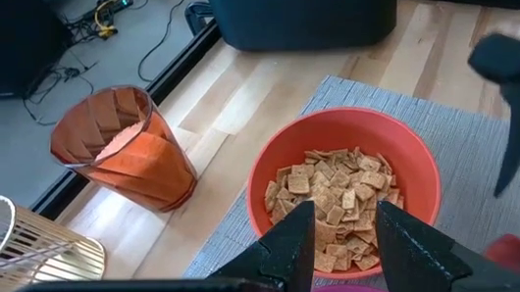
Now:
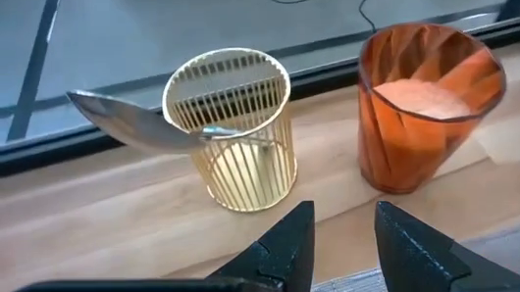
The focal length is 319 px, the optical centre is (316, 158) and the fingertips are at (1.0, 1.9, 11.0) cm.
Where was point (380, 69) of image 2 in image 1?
[90, 149]
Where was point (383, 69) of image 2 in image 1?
[94, 146]
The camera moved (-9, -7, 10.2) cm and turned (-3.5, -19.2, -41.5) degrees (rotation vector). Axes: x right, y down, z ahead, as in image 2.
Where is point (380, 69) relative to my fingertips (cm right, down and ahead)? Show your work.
Same point in image 1: (90, 149)
Lens distortion: small
With the camera's turn undone = (90, 149) rotated by (3.5, 19.2, 41.5) degrees = (273, 38)
Disparity in x = 273 - 380 = -107 px
Pixels from centre = 273 - 316 = -43 px
Depth = (focal length × move right - pixels from centre × move ahead) / disparity = (319 × (-9) - (-43) × 10.2) / (-107) = (-2871 - (-438.6)) / (-107) = -2432.4 / (-107) = 22.7 cm
Right of the camera = (x - centre x) × depth / focal length = (380 - 316) × 22.7 / 319 = 4.6 cm
Down from the camera = (y - centre y) × depth / focal length = (69 - 158) × 22.7 / 319 = -6.3 cm
Offset = (right, down, depth) - fingertips = (4.6, -6.3, 22.7) - (1.0, 1.9, 11.0) = (3.6, -8.2, 11.7) cm
Between the fingers? no
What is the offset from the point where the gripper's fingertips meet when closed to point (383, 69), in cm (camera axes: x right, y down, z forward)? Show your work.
Same point in image 1: (94, 146)
Lens distortion: small
With the camera's turn undone = (94, 146) rotated by (3.5, 19.2, 41.5) degrees = (276, 38)
Disparity in x = 276 - 383 = -107 px
Pixels from centre = 276 - 316 = -40 px
Depth = (focal length × move right - pixels from centre × move ahead) / disparity = (319 × (-9) - (-40) × 10.2) / (-107) = (-2871 - (-408)) / (-107) = -2463 / (-107) = 23.0 cm
Right of the camera = (x - centre x) × depth / focal length = (383 - 316) × 23.0 / 319 = 4.8 cm
Down from the camera = (y - centre y) × depth / focal length = (69 - 158) × 23.0 / 319 = -6.4 cm
Offset = (right, down, depth) - fingertips = (4.8, -6.4, 23.0) - (1.0, 1.9, 11.0) = (3.8, -8.3, 12.0) cm
Between the fingers? no
